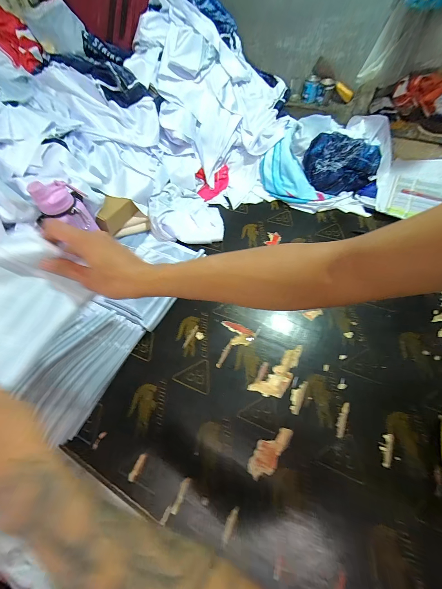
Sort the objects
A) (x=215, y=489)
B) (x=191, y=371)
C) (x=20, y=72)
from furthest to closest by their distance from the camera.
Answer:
1. (x=20, y=72)
2. (x=191, y=371)
3. (x=215, y=489)

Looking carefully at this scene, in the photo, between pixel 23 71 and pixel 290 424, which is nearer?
pixel 290 424

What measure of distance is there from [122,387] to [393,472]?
22.67 inches

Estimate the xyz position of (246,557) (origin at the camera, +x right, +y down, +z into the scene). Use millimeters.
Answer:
(42, 436, 389)

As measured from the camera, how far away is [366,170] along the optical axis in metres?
0.795

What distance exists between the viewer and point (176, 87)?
2.471 feet

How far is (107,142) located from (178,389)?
28.72 inches

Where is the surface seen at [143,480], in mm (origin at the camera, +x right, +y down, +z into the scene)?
(-151, 362, 457)

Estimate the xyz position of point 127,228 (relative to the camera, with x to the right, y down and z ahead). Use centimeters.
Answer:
(-30.5, -21.5, 76.7)

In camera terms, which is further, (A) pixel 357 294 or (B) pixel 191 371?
(B) pixel 191 371

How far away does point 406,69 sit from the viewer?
70.7 cm

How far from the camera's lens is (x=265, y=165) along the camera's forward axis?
0.874 m

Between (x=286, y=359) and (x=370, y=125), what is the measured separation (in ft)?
2.640

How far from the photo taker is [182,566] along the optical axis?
183 mm

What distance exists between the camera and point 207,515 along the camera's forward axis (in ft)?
1.388

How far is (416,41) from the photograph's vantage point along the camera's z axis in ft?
2.104

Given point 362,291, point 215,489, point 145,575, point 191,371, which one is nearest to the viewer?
point 145,575

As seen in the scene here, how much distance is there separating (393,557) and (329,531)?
0.320ft

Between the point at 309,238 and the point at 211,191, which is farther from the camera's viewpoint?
the point at 211,191

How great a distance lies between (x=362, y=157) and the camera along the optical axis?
77.2 centimetres

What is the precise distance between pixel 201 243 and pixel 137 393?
0.477 m

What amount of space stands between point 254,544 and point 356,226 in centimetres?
83.5

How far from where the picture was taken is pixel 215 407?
0.517 meters
